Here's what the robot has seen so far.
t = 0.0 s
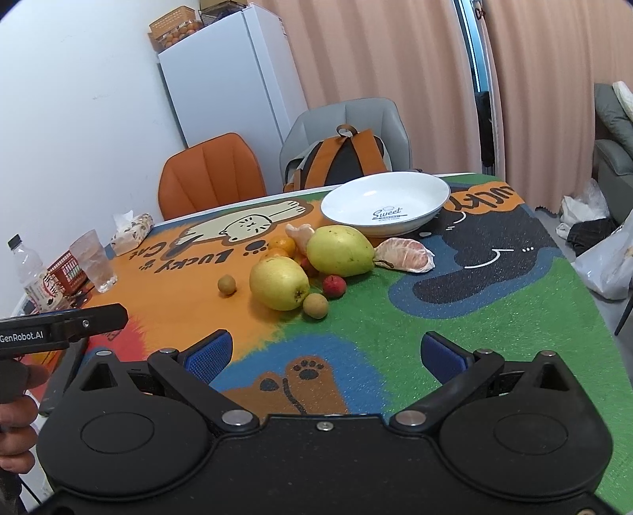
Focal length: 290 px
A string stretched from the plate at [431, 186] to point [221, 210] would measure 527 mm.
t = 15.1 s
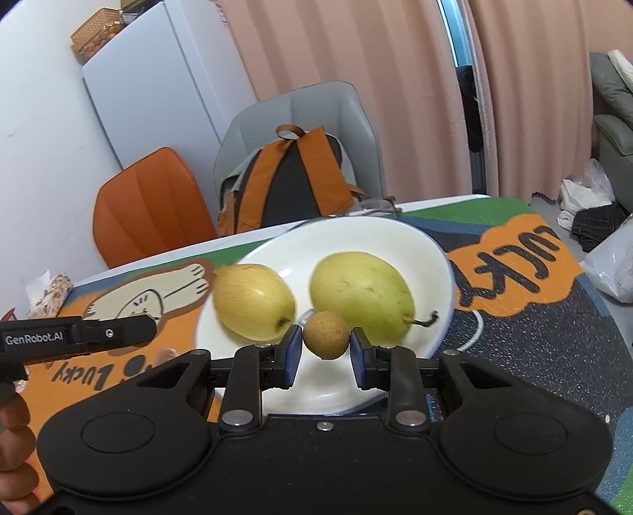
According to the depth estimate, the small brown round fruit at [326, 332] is 134 mm from the camera.
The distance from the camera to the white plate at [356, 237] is 286 mm.
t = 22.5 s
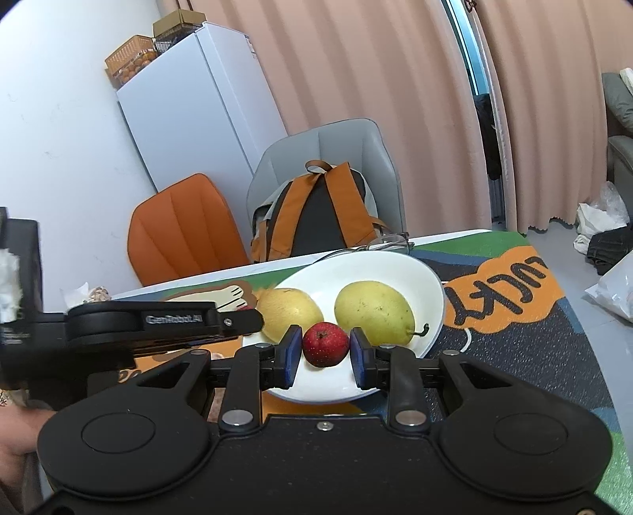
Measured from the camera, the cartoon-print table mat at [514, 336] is 227 mm away.
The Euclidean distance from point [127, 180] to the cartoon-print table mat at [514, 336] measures 1374 mm.
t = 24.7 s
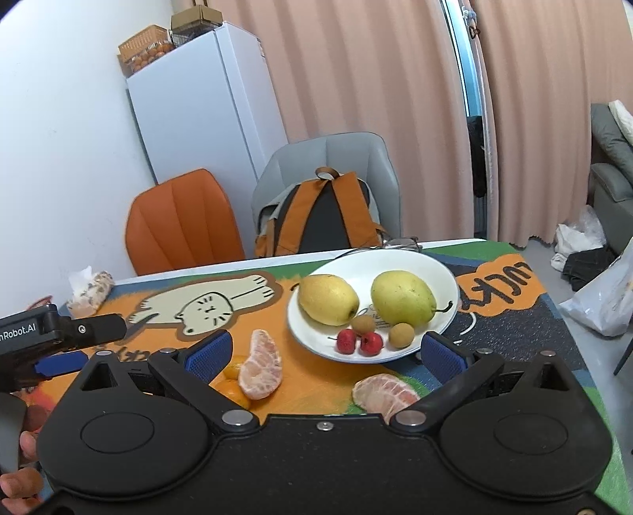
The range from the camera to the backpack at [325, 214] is 769 mm.
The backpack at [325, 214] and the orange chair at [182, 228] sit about 678 mm from each other.
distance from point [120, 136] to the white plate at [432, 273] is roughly 1302 mm
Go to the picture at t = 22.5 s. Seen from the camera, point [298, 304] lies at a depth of 284 mm.
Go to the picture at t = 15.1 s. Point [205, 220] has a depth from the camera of 964 mm.
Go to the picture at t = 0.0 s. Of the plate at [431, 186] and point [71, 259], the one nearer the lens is the plate at [431, 186].
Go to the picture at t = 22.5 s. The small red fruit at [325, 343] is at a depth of 125 mm.
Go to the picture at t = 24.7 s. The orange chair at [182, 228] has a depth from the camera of 1110 mm.
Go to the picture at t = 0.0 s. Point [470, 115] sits 1356 mm from the camera.
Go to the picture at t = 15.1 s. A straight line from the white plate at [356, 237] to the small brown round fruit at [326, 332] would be 165 mm long.
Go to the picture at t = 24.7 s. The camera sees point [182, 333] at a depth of 425 mm.
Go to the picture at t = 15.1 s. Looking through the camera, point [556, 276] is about 200 mm away.
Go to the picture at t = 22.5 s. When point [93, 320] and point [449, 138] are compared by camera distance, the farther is point [449, 138].
